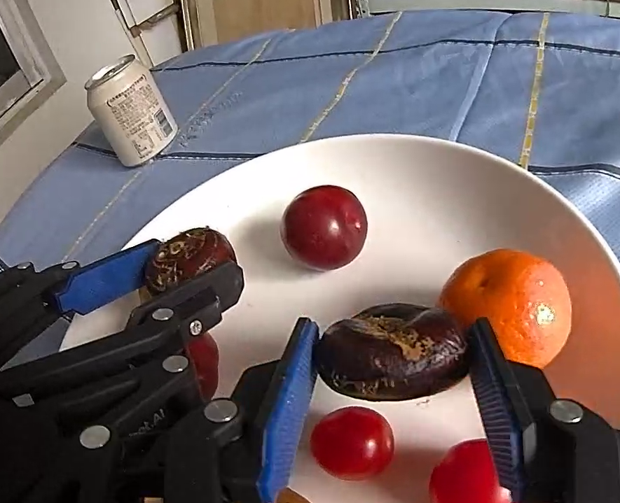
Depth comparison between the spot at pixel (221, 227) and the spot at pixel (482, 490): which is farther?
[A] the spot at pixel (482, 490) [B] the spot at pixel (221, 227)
B
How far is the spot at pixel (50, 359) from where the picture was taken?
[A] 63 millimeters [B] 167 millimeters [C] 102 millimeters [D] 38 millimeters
C
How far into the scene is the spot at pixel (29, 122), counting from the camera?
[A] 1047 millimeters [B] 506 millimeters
A
